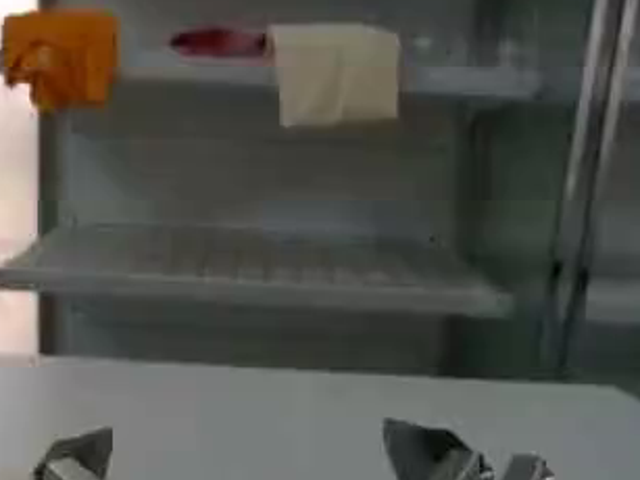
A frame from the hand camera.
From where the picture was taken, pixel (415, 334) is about 5.2 ft away.
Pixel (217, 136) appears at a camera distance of 4.9 ft.
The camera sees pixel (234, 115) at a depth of 4.9 ft.
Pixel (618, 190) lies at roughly 5.1 ft from the camera.
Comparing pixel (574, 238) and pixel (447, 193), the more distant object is pixel (447, 193).
